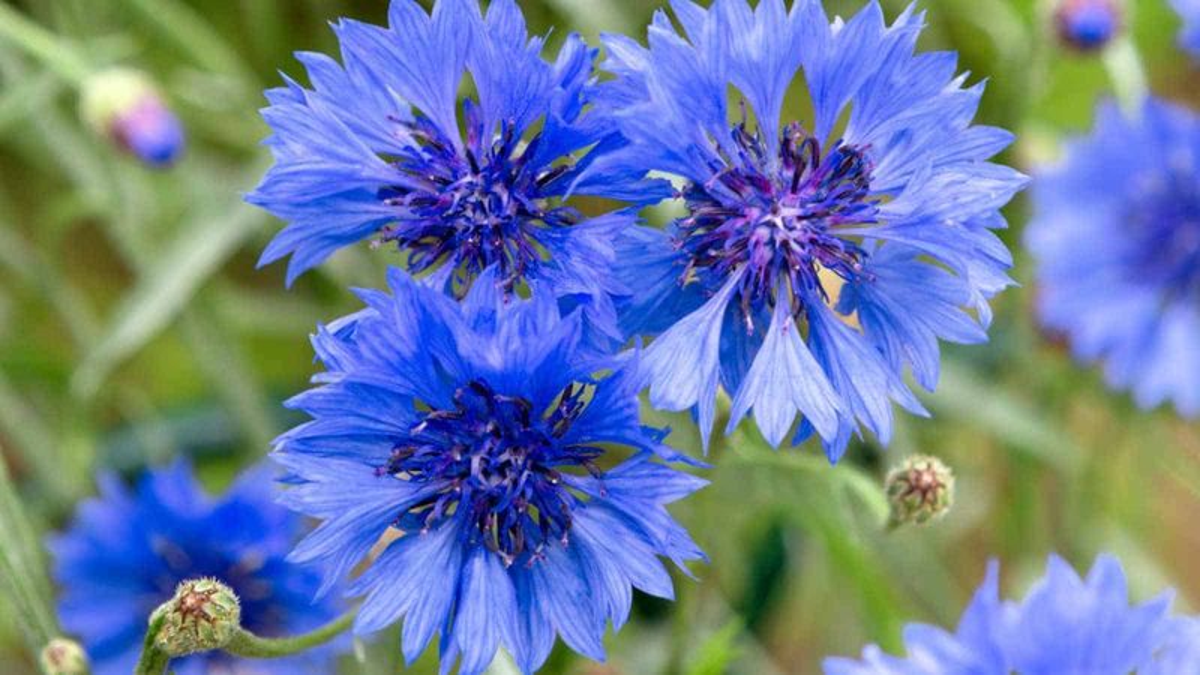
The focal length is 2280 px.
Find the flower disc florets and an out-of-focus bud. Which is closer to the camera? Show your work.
Flower disc florets: at (495, 468), depth ≈ 19.4 cm
Out-of-focus bud: at (132, 116), depth ≈ 26.3 cm
Comparison: 19.4 < 26.3
Answer: flower disc florets
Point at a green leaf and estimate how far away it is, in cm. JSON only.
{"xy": [165, 290], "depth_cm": 28.0}
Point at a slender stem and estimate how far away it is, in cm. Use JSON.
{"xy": [287, 644], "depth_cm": 19.4}
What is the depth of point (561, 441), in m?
0.192
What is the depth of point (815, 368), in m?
0.189
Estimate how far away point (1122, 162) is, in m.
0.321
